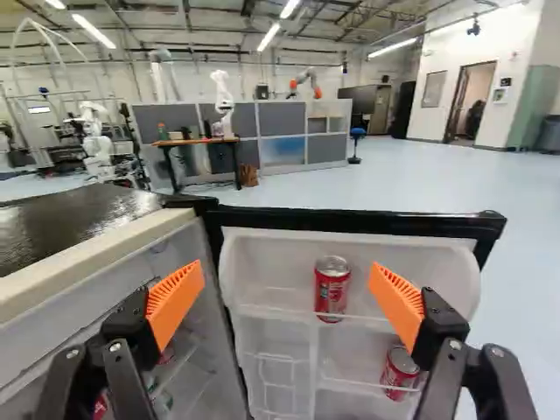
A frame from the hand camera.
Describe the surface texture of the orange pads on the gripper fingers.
The orange pads have fine parallel ridges.
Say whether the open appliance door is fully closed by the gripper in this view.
No, the door is standing open.
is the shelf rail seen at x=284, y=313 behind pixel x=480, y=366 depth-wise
yes
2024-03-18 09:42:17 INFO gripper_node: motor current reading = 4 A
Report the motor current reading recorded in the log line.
The motor current reading is 4 A.
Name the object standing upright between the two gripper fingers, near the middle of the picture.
A red soda can
